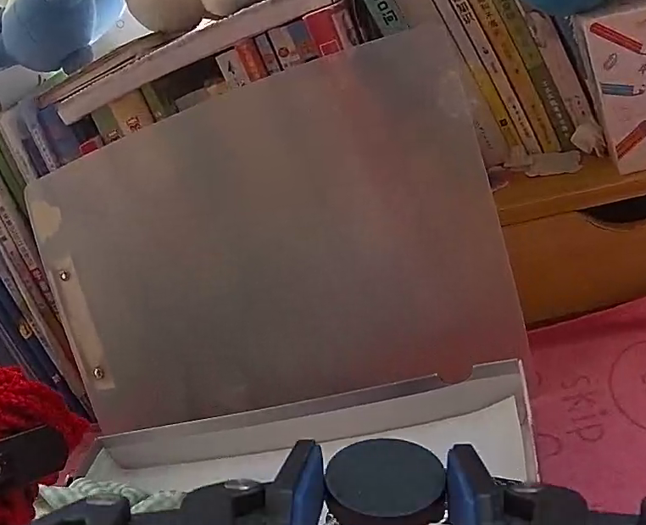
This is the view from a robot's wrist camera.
In the depth comparison of the spot at pixel (62, 289) and the spot at pixel (485, 4), the closer one is the spot at pixel (485, 4).
Between the spot at pixel (35, 329) and the spot at pixel (369, 8), the nearer to the camera turns out to be the spot at pixel (369, 8).
The distance between the lens and the spot at pixel (248, 337) is 0.40 metres.
